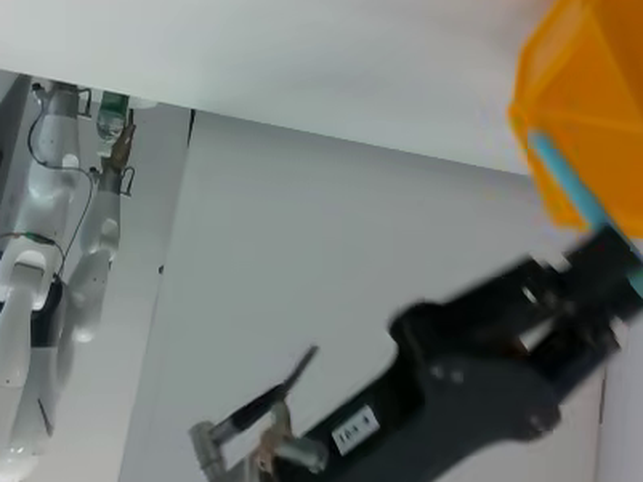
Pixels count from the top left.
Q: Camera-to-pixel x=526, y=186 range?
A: 0.886 m.
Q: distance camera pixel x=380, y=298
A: 0.854 m.
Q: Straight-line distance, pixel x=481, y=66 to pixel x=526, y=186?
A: 0.264 m.
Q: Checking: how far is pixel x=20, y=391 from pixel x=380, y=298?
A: 1.158 m.
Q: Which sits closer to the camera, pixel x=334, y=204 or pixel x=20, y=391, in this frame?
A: Pixel x=334, y=204.
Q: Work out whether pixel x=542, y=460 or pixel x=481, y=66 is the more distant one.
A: Pixel x=542, y=460.
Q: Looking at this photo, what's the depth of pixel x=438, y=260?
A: 0.867 m.
